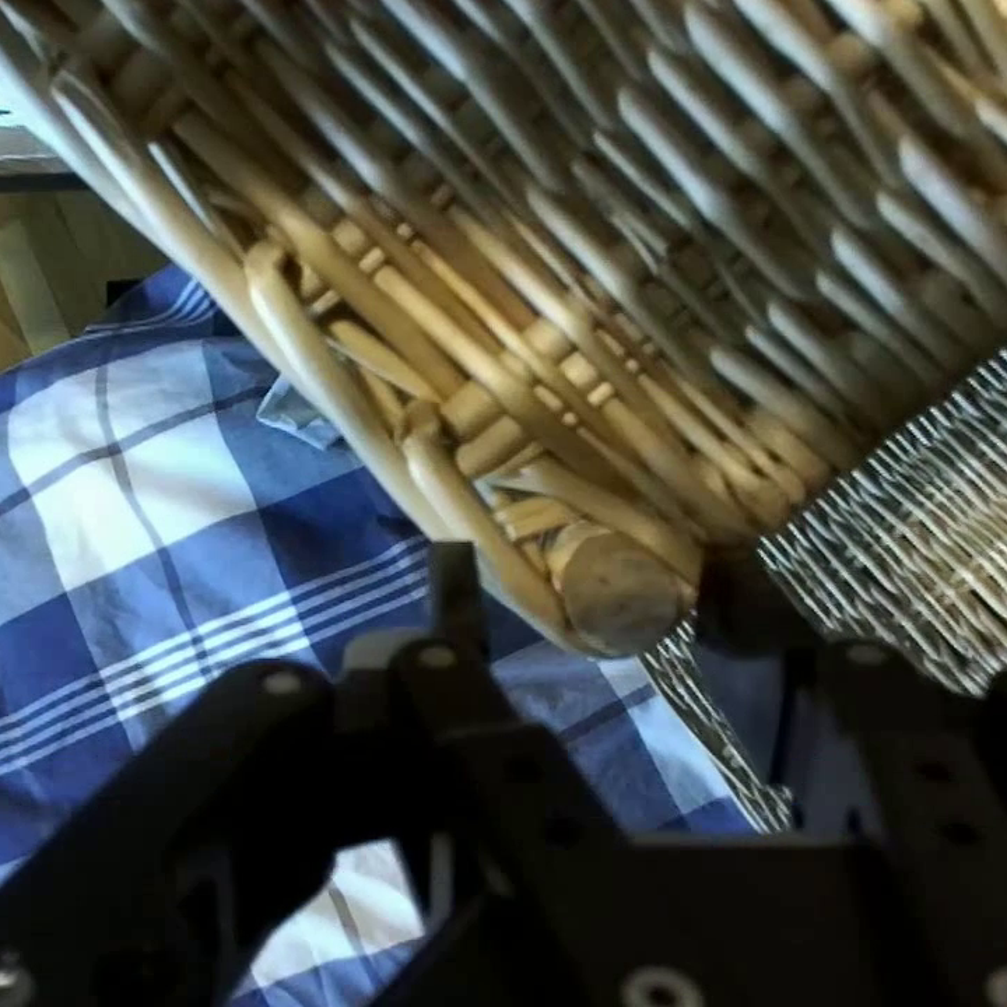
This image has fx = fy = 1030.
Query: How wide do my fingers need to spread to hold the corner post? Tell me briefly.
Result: 2 cm, roughly.
